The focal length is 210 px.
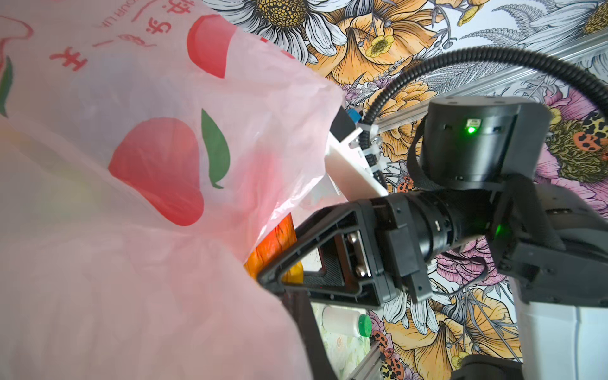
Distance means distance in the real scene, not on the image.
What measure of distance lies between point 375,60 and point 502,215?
1.681 ft

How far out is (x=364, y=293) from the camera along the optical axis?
0.14 metres

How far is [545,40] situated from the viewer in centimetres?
54.4

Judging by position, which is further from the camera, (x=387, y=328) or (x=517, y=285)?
(x=387, y=328)

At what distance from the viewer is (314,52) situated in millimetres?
521

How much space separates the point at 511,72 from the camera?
62.3cm

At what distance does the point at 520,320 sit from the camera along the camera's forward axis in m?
0.18

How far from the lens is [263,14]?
0.43 metres

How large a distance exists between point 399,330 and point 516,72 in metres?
0.83

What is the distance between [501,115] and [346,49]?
0.47 m

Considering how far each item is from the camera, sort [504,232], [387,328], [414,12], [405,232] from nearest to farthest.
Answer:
[405,232], [504,232], [414,12], [387,328]

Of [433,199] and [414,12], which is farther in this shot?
[414,12]

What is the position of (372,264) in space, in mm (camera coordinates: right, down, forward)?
(50, 50, 141)

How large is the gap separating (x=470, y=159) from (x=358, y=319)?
443mm

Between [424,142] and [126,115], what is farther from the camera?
[424,142]

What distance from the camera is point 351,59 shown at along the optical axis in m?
0.55

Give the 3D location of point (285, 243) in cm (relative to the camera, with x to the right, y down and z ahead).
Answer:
(-0.8, 3.9, 14.7)

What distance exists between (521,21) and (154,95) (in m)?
0.77

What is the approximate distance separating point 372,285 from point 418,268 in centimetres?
3.0

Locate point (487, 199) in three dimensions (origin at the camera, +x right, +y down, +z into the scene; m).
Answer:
(0.168, 0.014, 0.187)

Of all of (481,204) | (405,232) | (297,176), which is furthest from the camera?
(481,204)

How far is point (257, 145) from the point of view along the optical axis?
0.10m

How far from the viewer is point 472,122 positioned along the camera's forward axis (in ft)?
0.47
